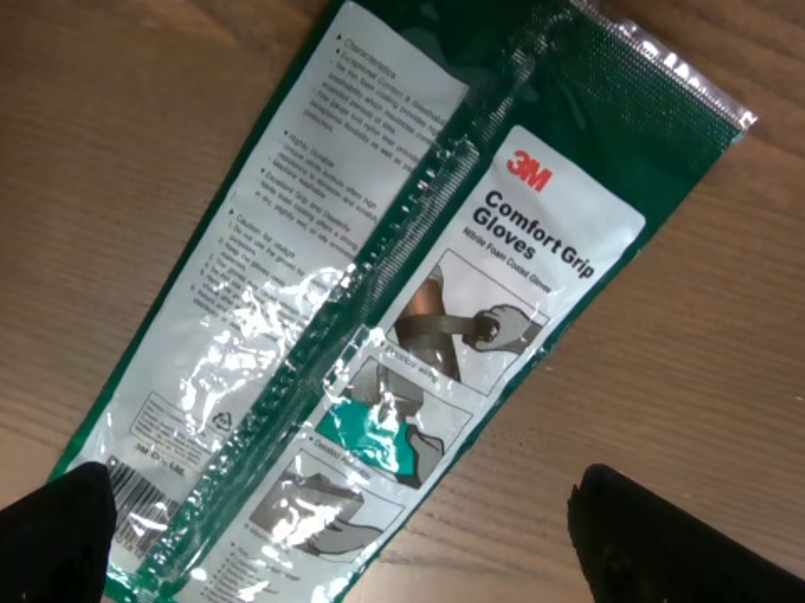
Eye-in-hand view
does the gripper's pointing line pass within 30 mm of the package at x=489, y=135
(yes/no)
No.
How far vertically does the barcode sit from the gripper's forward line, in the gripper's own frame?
Down by 103 mm.
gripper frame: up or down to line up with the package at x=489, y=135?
Up.
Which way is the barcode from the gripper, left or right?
Left.
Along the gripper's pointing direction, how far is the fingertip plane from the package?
114 mm.
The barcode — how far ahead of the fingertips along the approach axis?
93 mm.
